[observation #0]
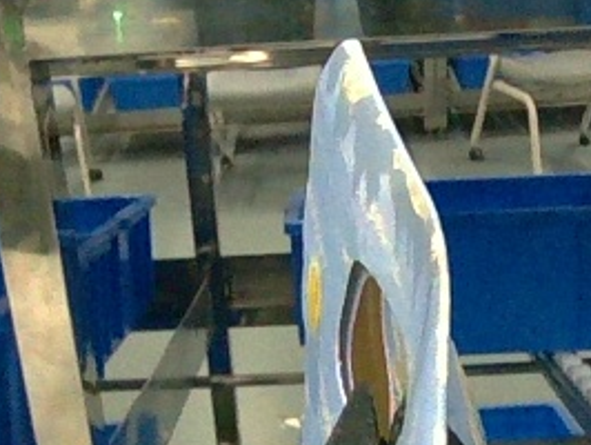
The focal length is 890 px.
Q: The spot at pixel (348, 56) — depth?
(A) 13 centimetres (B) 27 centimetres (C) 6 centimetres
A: A
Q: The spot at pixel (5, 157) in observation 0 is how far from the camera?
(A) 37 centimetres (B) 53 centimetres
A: B
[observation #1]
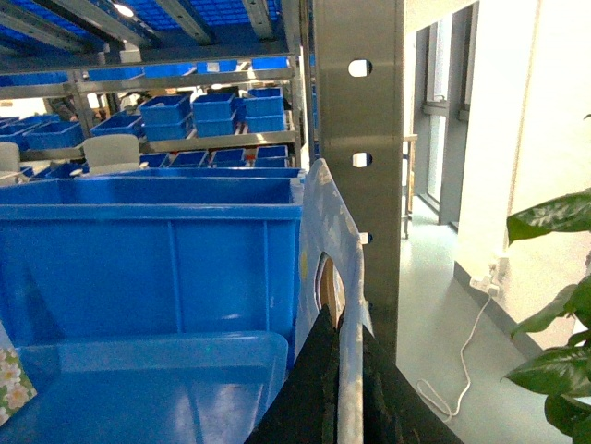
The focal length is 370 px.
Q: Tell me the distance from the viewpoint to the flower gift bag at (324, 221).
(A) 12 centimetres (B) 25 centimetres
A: A
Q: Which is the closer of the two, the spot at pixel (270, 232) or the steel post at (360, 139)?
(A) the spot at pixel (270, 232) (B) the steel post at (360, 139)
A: B
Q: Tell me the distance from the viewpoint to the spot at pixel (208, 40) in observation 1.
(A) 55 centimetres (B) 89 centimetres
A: B
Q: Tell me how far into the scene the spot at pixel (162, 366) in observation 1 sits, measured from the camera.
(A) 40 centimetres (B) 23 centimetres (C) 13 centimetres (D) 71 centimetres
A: A
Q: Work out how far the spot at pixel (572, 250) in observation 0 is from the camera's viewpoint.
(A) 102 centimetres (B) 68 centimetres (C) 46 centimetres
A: A
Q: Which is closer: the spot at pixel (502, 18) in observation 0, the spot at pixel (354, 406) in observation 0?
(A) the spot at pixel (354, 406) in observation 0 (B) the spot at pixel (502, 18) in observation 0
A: A
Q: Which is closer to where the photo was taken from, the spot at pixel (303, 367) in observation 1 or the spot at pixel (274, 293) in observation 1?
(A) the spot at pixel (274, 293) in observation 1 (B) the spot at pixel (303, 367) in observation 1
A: B
